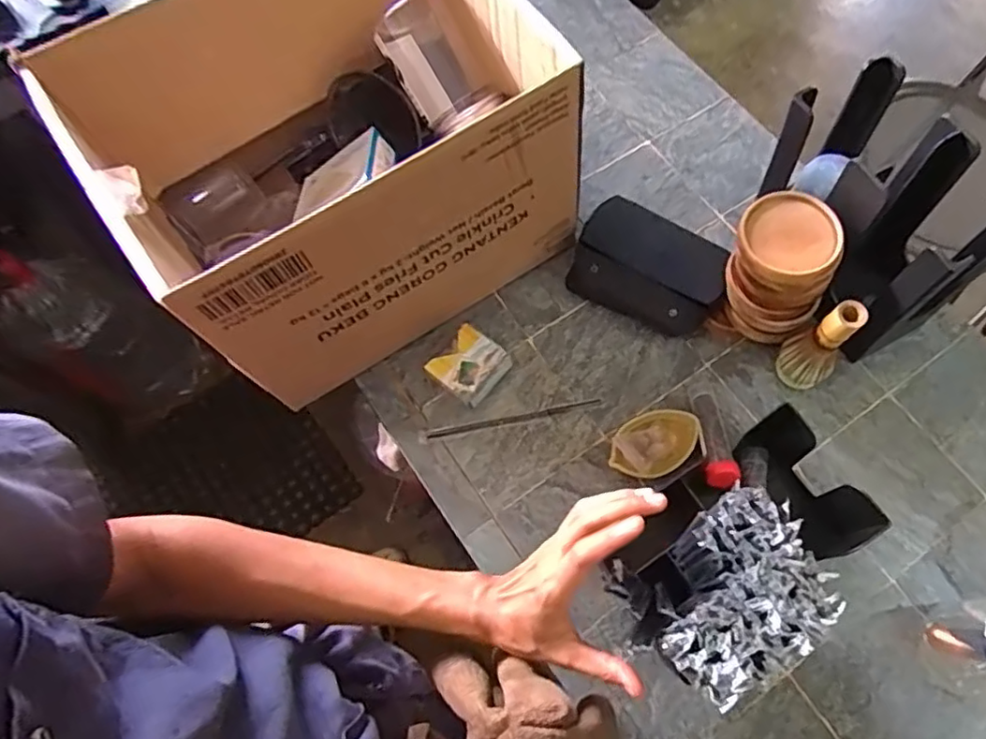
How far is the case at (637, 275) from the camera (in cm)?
71.6
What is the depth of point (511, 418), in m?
0.677
